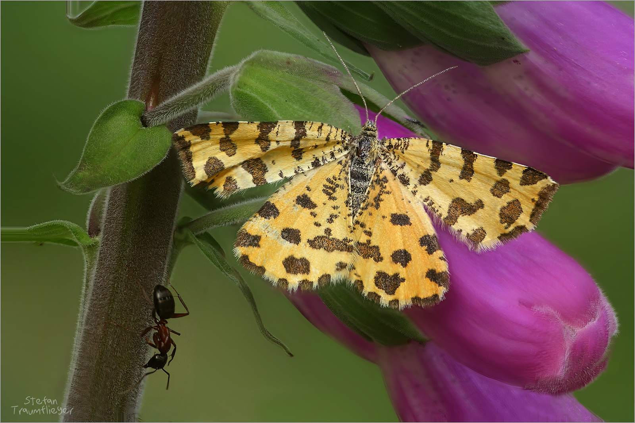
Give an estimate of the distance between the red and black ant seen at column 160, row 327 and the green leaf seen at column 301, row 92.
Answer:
Approximately 1.3 in
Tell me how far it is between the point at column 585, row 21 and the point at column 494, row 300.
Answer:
Approximately 1.1 in
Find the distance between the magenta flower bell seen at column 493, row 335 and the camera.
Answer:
Approximately 2.9 in
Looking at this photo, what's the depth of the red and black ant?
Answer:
Approximately 3.7 in
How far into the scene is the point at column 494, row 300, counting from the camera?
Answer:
Approximately 2.9 in
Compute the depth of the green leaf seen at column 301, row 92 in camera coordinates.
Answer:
Approximately 2.9 in
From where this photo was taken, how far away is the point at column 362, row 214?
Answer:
Approximately 3.0 in
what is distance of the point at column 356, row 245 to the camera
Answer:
Approximately 2.9 in
